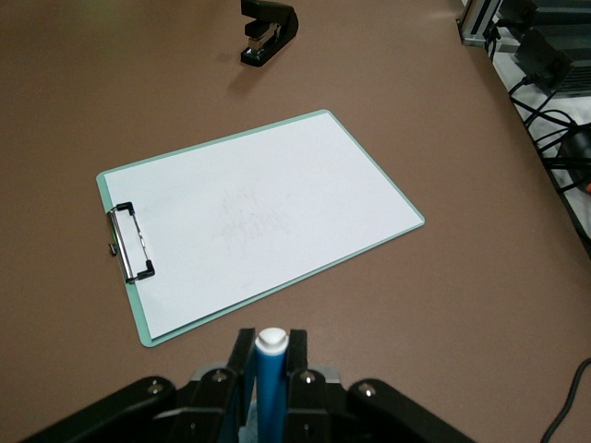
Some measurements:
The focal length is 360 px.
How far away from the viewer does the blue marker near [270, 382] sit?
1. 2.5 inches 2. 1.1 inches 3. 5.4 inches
3

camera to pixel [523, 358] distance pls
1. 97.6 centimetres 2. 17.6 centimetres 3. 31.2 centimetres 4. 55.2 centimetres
3

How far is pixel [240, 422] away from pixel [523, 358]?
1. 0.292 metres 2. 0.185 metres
1

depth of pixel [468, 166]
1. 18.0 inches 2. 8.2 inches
1

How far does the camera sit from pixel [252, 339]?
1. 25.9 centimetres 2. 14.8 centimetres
2

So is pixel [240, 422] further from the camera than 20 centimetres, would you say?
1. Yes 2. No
2

